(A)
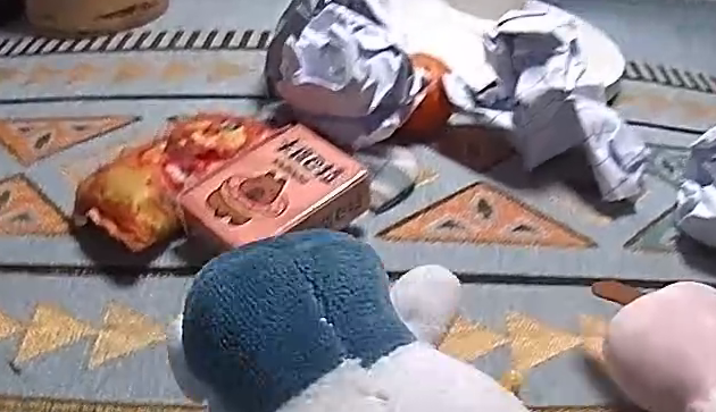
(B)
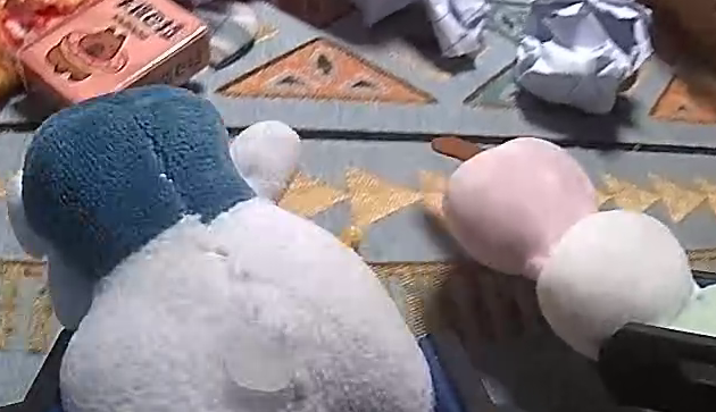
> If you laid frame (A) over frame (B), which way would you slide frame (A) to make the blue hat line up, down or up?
Up
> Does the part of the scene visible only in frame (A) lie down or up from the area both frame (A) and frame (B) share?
Up
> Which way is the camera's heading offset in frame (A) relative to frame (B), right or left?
Left
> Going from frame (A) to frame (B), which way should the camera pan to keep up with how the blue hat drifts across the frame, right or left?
Left
